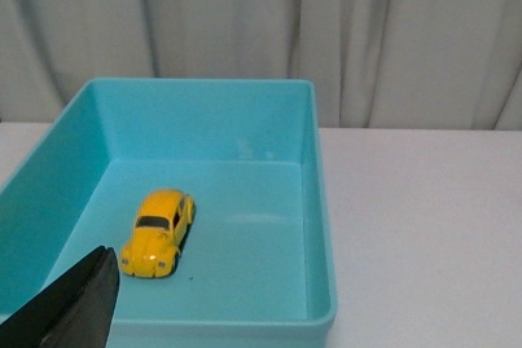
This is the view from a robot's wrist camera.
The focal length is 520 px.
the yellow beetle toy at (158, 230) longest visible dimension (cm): 8.3
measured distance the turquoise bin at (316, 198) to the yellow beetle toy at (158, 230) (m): 0.137
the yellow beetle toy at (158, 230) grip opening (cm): 4.1
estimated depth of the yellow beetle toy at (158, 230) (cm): 42.1
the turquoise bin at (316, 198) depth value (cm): 37.2
